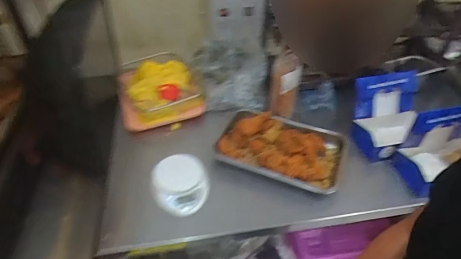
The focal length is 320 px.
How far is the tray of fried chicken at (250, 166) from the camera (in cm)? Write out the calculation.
Opposite edges: (221, 134), (340, 167)
Real size ≈ 32.1 cm
Size in the image = √((340 - 221)² + (167 - 134)²) = 123 px
Depth = focal length × real size / size in the image = 320 × 32.1 / 123 = 83.5 cm
